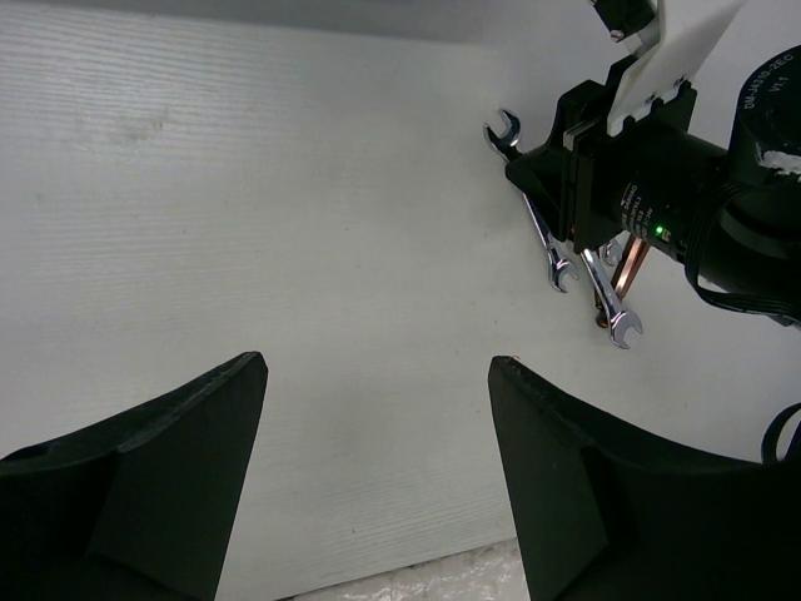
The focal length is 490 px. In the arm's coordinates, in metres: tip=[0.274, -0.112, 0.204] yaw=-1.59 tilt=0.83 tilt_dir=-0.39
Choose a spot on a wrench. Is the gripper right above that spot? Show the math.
Wrench: pixel (505, 144)
Where the gripper would land: (284, 302)
Offset right in the image ≈ 0.160 m
Offset up in the image ≈ 0.110 m
Image right, in the arm's axes = (cos(yaw), sin(yaw)) = (cos(-1.59), sin(-1.59)) = (-0.019, -1.000)
Image up, in the arm's axes = (-sin(yaw), cos(yaw)) = (1.000, -0.019)
Move = offset right · image right + offset up · image up = 0.160 · (-0.019, -1.000) + 0.110 · (1.000, -0.019) = (0.107, -0.162) m
Target = tip + move = (0.274, -0.112) + (0.107, -0.162) = (0.381, -0.274) m
Length of the move = √(0.107² + (-0.162)²) = 0.194 m
Lined up (within 0.02 m)? 0.194 ≥ 0.02, so no
